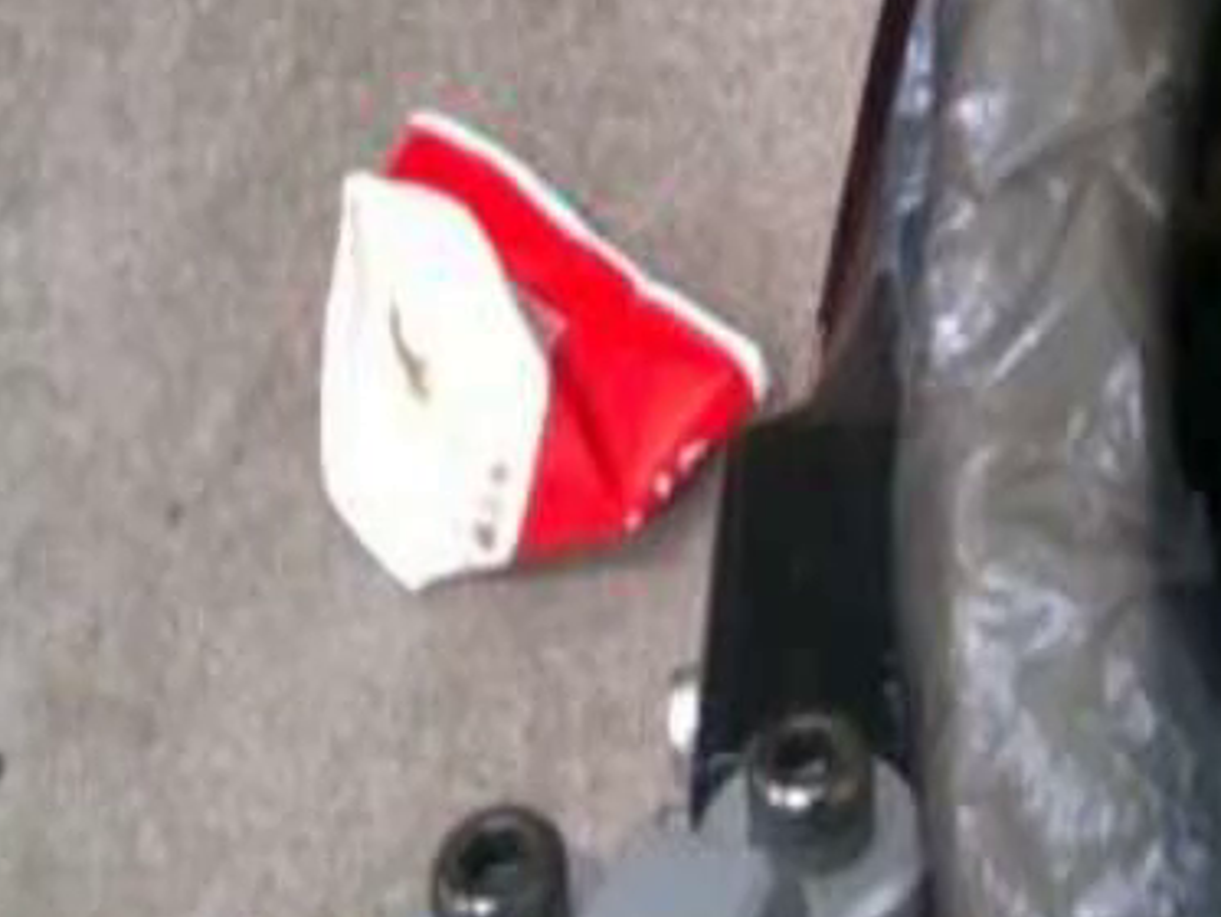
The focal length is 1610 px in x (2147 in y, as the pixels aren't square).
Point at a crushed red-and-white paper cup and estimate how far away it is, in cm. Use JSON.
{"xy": [522, 394], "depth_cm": 49.6}
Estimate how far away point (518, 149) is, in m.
0.582
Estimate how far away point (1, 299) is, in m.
0.575
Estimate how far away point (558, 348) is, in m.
0.511
